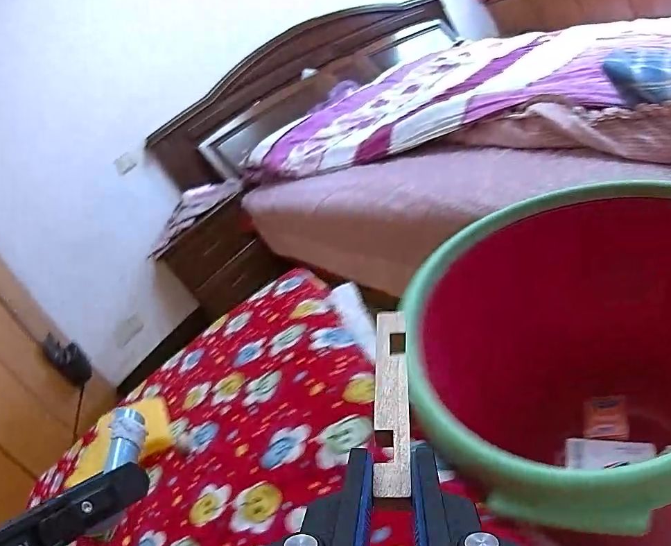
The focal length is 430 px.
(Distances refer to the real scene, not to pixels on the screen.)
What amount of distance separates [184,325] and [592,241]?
211.2 cm

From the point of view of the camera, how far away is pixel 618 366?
330 mm

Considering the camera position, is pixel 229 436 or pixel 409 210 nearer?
pixel 229 436

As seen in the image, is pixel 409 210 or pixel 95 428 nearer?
pixel 95 428

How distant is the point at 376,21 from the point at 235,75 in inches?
38.33

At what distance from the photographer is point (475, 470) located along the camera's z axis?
17.2cm

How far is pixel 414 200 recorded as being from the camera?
851 millimetres

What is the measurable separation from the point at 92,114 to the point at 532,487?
227.8 cm

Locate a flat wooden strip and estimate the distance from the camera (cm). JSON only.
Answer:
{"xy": [392, 389], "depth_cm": 13.4}

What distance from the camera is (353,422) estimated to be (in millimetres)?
242

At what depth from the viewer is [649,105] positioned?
1.409 ft

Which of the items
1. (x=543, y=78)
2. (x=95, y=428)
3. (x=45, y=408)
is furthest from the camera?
(x=45, y=408)

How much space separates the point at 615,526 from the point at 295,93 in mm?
2304

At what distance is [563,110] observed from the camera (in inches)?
23.72

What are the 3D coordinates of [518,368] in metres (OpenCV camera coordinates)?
(0.157, 0.080, 0.340)

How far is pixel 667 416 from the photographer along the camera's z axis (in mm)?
296

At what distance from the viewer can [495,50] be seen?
1854mm

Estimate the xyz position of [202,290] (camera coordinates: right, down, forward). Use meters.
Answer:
(-0.587, 0.061, 1.838)
